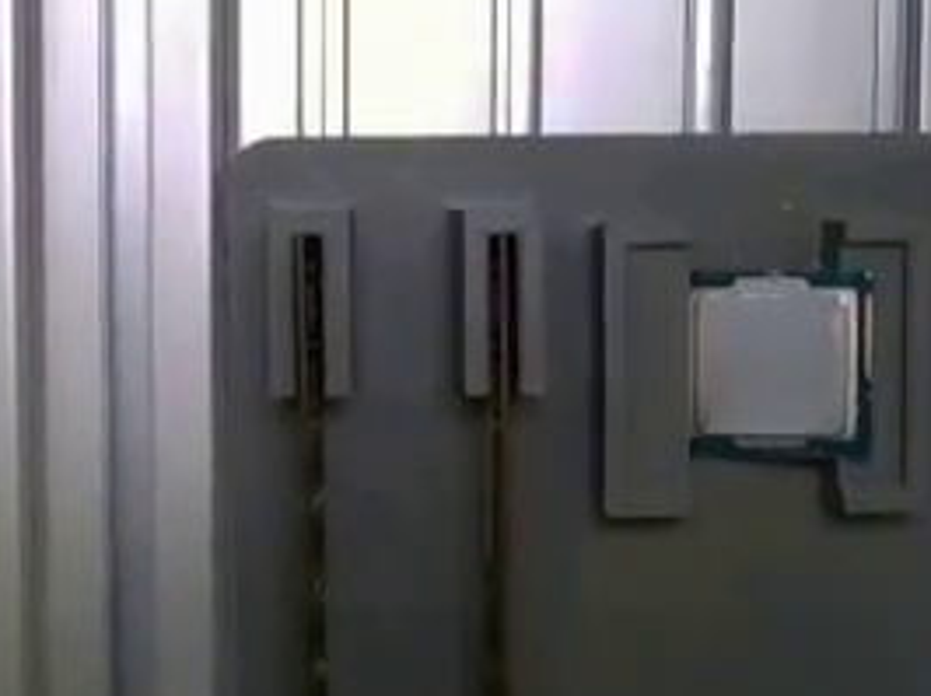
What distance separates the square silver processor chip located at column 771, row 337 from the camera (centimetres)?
About 26.8 cm

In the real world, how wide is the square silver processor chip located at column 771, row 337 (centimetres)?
About 3.2 cm

